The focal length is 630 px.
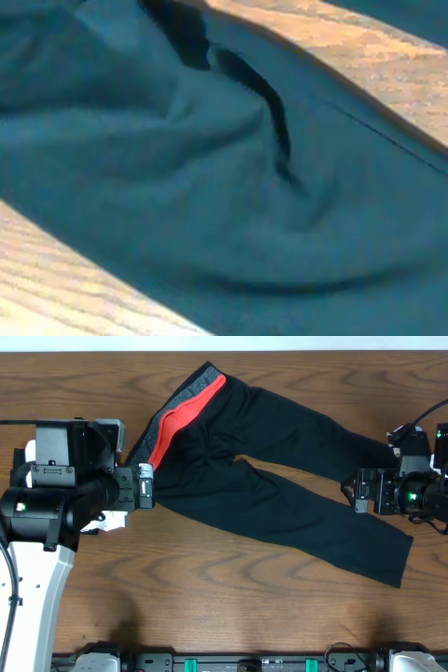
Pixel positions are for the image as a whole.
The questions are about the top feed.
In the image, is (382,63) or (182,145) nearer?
(382,63)

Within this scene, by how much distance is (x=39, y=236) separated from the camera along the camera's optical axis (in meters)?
0.421

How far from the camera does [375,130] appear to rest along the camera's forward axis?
0.317 meters

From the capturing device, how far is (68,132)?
0.410m

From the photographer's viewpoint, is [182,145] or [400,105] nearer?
[400,105]

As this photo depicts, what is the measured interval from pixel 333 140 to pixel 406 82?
4.9 cm

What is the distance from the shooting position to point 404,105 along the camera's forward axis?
0.314m

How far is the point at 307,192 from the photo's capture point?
0.331m

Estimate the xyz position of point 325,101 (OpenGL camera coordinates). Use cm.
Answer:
(5.5, 3.6, -33.2)

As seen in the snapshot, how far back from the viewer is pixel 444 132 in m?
0.302

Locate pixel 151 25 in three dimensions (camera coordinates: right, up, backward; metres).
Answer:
(-0.039, 0.081, -0.378)

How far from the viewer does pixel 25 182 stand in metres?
0.426

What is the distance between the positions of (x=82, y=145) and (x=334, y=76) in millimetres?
164

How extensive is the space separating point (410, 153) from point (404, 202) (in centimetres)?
2.5

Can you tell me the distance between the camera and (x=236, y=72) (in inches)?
14.04

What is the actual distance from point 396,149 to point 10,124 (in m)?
0.252

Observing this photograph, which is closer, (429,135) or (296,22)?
(429,135)
